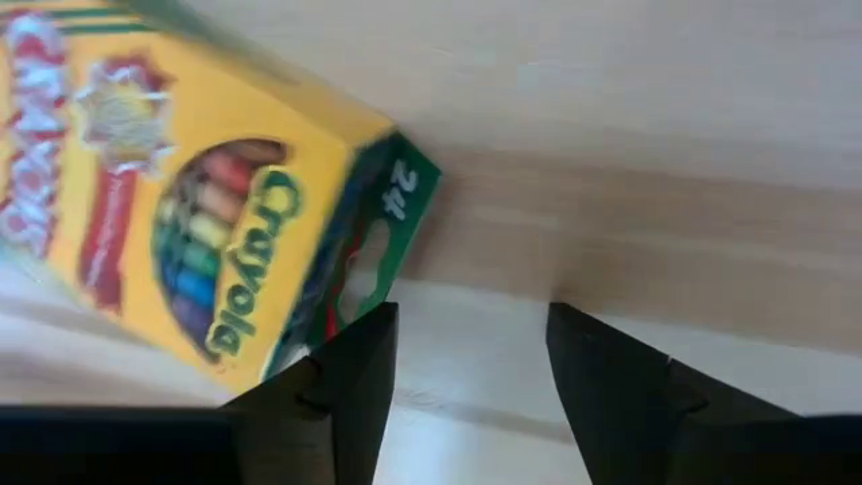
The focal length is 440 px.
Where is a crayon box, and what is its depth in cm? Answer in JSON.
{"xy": [205, 179], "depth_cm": 8.9}
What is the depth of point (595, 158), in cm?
9.8
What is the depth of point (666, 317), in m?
0.11
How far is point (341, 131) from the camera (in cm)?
8.4
